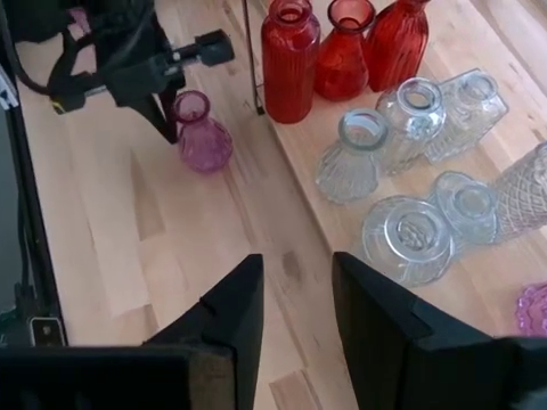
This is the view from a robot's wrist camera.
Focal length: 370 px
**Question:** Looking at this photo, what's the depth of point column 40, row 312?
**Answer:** about 36.8 centimeters

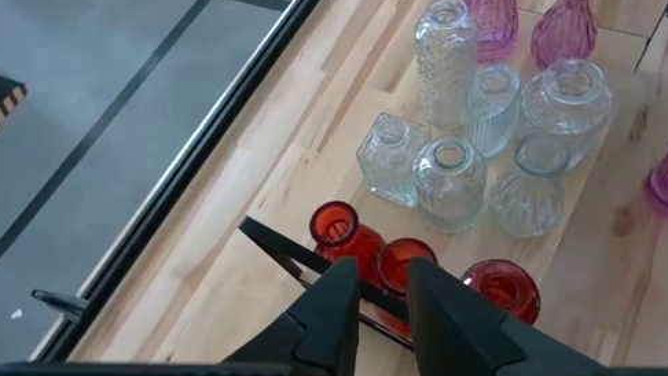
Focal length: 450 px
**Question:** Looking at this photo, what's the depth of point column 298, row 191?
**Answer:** about 53.1 centimeters

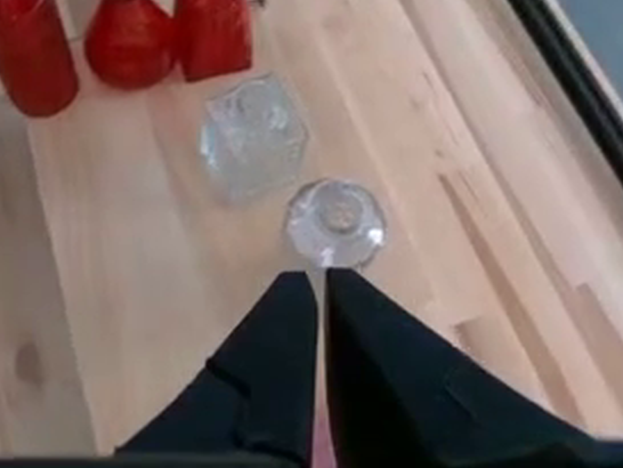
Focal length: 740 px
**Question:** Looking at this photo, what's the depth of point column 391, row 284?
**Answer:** about 55.7 centimeters

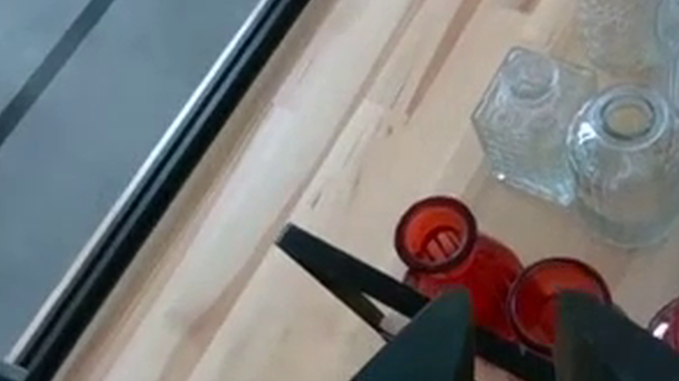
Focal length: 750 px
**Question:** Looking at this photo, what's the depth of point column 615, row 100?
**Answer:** about 34.1 centimeters

